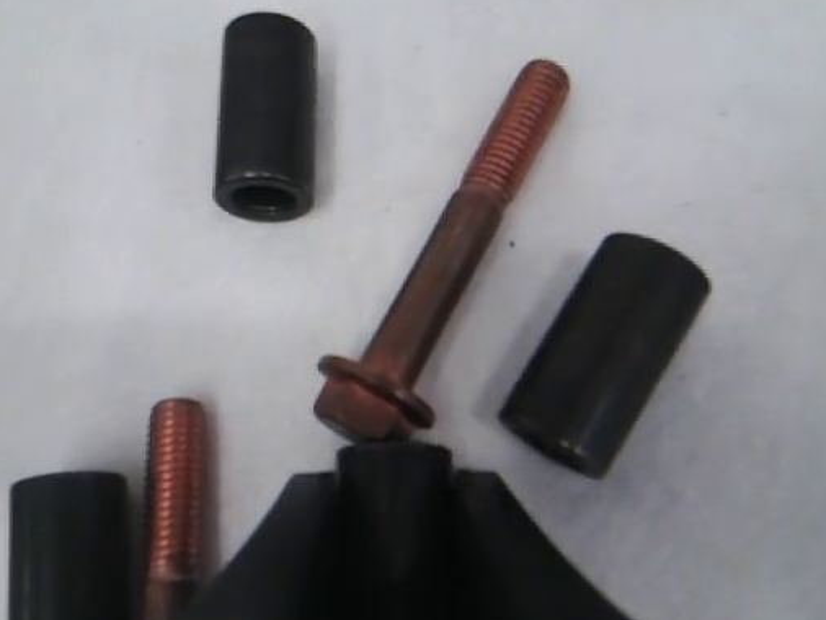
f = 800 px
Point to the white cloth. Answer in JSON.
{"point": [777, 160]}
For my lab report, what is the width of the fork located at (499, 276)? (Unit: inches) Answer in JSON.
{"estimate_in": null}
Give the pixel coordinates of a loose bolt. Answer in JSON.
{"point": [436, 276]}
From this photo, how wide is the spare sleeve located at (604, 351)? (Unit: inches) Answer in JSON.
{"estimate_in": 0.6}
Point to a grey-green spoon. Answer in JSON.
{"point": null}
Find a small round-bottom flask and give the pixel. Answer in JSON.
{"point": null}
